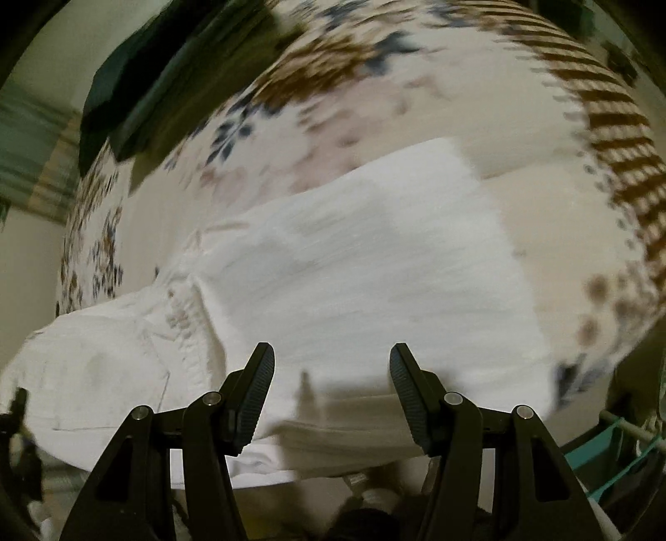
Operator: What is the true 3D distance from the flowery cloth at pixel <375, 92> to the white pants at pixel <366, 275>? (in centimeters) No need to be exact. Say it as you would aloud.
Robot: Seventeen centimetres.
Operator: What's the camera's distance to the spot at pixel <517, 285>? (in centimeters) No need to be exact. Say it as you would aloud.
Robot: Twelve centimetres.
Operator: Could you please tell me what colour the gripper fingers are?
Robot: The gripper fingers are black.
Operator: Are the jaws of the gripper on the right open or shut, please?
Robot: They are open.
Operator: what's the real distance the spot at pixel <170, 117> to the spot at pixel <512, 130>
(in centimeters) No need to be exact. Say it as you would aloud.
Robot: Forty-seven centimetres.
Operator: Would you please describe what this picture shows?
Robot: A two-armed black gripper setup is positioned in front of a white piece of fabric lying on a bed with a floral-patterned cover, with dark fabric items at the upper left.
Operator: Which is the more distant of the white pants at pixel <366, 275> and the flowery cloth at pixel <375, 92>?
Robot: The flowery cloth.
